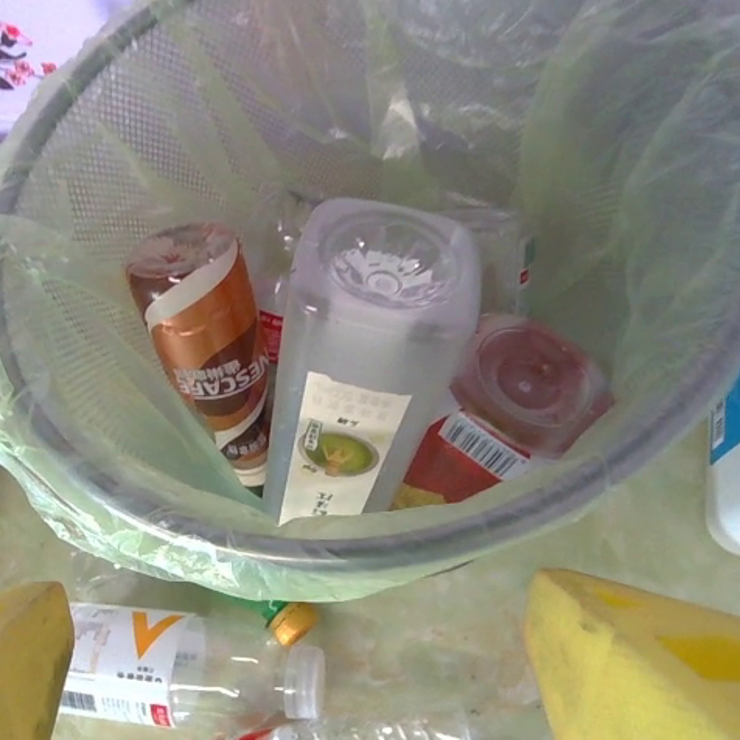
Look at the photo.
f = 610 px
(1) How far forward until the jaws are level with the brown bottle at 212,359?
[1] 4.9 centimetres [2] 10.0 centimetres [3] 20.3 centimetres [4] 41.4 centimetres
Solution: [3]
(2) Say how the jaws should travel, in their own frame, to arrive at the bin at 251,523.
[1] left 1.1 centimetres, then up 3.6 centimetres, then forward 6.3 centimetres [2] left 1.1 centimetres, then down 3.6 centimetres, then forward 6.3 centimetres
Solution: [2]
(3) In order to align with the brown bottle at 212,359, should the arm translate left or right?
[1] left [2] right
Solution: [1]
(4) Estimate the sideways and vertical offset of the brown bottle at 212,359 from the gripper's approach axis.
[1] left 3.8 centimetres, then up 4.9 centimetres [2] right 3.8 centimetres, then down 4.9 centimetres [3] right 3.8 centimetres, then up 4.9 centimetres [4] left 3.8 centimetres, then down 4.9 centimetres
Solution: [4]
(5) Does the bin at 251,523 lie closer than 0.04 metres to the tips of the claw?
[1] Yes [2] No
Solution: [2]
